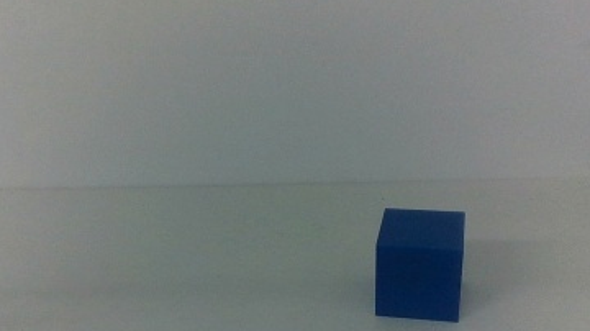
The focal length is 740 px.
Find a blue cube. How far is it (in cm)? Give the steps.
Location: (423, 235)
Endpoints: (416, 318), (422, 210)
Apparent span = √((422 − 416)² + (318 − 210)²) = 108 px
True span ≈ 6.8 cm
Distance = focal length × true span / apparent span = 740 × 6.8 / 108 = 46.6 cm
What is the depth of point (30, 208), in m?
0.625
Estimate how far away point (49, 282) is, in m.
0.513
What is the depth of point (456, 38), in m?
0.587
